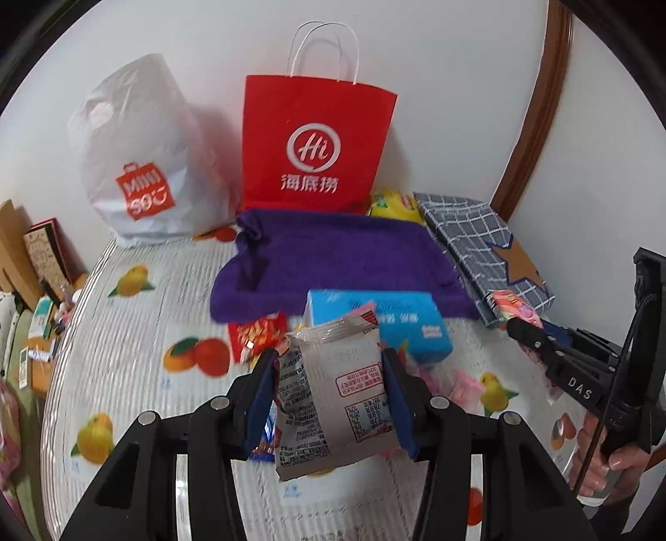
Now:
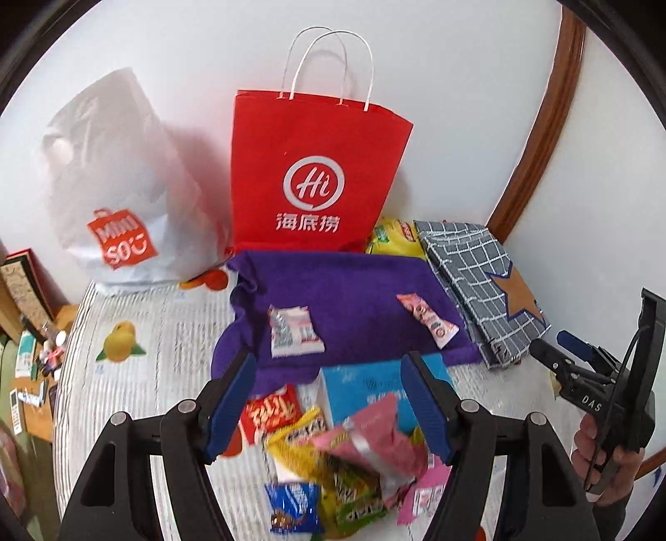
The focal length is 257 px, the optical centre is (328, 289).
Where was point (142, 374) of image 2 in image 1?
[148, 304]
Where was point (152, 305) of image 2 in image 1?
[166, 253]
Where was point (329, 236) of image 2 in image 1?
[329, 196]
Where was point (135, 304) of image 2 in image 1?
[150, 253]
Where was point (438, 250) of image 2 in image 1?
[435, 215]
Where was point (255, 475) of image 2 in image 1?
hidden
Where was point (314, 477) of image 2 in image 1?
hidden
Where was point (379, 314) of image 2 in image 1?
[375, 266]
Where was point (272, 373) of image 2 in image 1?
[265, 297]
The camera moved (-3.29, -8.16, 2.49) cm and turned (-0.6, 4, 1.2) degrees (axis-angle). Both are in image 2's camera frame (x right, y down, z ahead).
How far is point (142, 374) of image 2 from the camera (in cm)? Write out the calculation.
Match in image 1: (148, 304)
Lens distortion: too large to triangulate
Depth by eye ≈ 24.4 cm
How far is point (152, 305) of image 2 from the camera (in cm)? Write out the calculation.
Match in image 1: (166, 253)
Lens distortion: too large to triangulate
Depth by eye ≈ 31.5 cm
